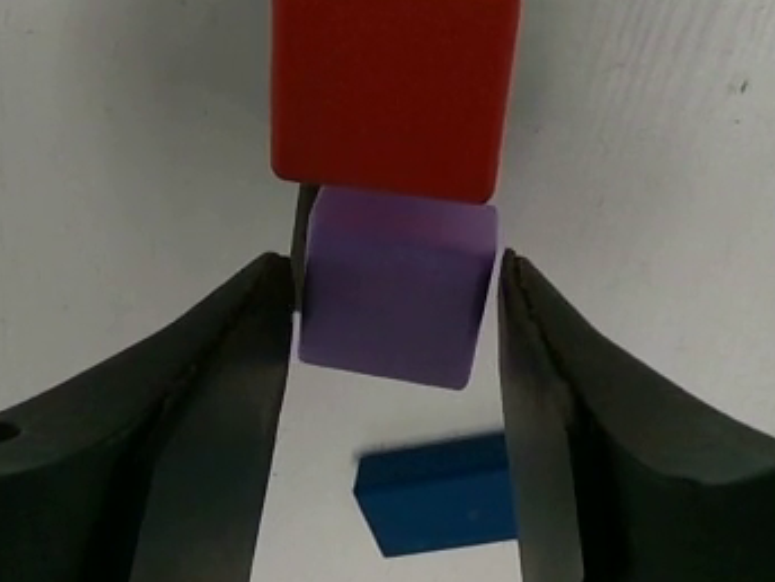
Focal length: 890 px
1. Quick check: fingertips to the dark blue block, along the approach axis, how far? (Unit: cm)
Around 0.5 cm.
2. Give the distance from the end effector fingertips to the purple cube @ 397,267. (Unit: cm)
Around 1.0 cm.
